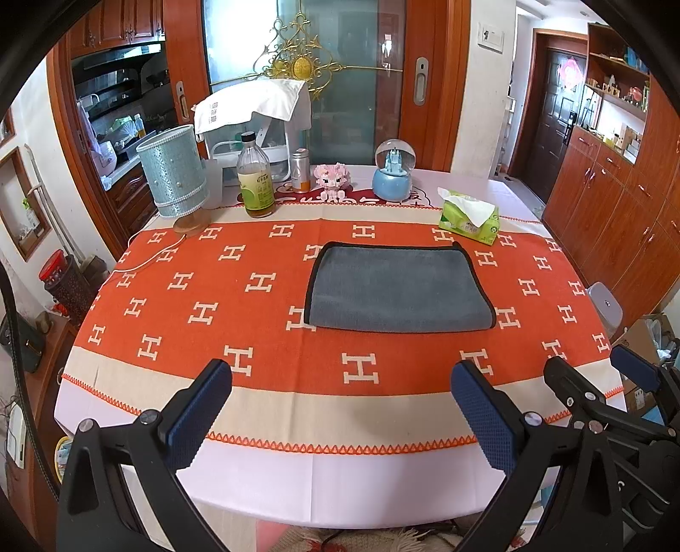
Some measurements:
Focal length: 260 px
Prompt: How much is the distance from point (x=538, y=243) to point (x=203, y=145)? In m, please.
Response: 0.960 m

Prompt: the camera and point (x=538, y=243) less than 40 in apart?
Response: Yes

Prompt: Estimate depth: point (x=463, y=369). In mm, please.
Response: 102 mm

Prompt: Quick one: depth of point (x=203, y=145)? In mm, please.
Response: 603 mm

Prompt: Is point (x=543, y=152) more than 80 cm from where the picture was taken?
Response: Yes

